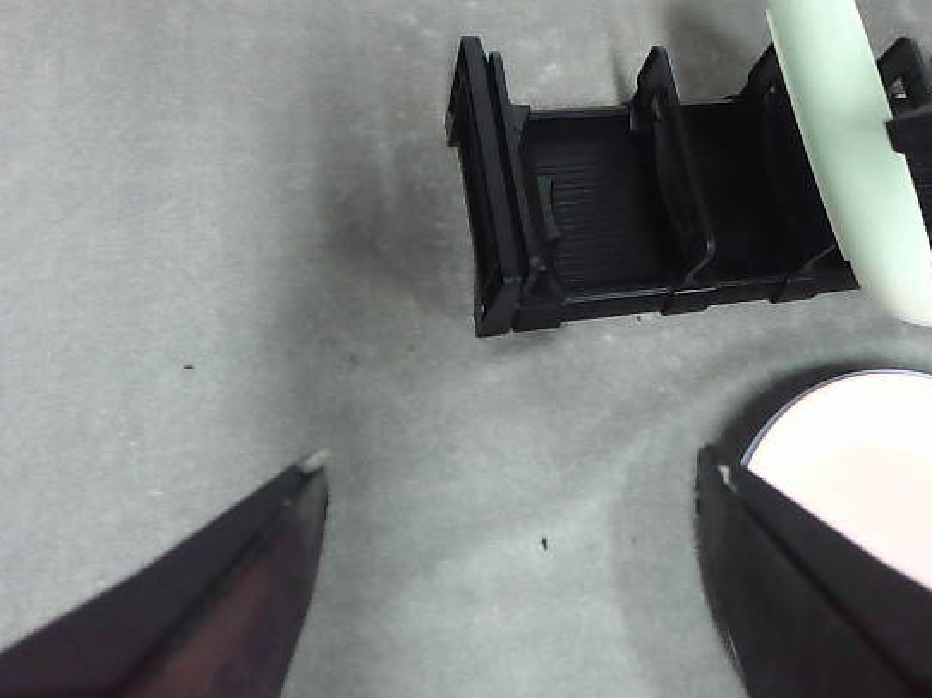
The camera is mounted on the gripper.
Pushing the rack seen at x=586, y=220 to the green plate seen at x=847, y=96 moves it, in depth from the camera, closer
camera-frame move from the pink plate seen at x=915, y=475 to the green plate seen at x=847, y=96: 8.6 centimetres to the left, 16.5 centimetres up and 12.0 centimetres back
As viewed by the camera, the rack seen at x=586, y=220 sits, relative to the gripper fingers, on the right.
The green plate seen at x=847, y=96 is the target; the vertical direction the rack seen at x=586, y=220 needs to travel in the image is up.
